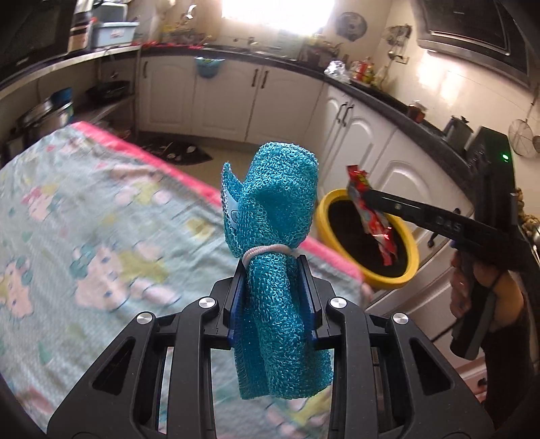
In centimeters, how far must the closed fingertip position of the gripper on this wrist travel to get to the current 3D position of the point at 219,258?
11.0

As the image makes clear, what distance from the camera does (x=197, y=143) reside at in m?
1.424

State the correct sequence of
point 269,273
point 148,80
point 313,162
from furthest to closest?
point 148,80 → point 313,162 → point 269,273

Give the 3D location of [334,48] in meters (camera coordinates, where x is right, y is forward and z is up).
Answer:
(0.553, 1.285, 1.419)

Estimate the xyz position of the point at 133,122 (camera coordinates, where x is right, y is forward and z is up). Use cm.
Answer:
(-99.2, 116.9, 67.3)

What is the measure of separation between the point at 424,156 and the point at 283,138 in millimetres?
1130

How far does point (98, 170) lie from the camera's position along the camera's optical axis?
255 mm

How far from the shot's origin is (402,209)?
0.158m

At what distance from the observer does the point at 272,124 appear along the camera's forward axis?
4.481 feet

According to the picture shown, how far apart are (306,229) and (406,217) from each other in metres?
0.104

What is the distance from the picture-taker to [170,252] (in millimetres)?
212

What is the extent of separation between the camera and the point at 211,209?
27.0cm

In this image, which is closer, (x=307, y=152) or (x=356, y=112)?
(x=307, y=152)

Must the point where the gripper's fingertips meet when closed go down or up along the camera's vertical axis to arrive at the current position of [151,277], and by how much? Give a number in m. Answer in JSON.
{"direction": "down", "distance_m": 0.029}

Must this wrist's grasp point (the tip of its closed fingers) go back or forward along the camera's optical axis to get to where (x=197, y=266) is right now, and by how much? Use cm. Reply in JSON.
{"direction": "forward", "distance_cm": 8.0}

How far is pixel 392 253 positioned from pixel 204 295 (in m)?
0.195

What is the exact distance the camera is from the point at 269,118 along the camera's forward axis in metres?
1.333

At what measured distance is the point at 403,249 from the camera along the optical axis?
1.426 feet

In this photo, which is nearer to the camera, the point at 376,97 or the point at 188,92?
the point at 376,97

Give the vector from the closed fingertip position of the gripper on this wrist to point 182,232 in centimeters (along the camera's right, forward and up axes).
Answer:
(-10.4, 10.4, 1.4)

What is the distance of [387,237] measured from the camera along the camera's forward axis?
0.597 ft

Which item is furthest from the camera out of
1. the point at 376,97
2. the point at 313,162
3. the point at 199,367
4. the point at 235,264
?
the point at 376,97

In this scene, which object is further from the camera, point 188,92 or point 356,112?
point 188,92

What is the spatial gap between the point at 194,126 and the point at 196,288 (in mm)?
1410

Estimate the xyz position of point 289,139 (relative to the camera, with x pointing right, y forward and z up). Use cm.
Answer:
(14.5, 145.8, 55.5)

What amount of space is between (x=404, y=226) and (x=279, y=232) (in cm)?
49.1

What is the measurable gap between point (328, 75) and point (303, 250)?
1.289 m
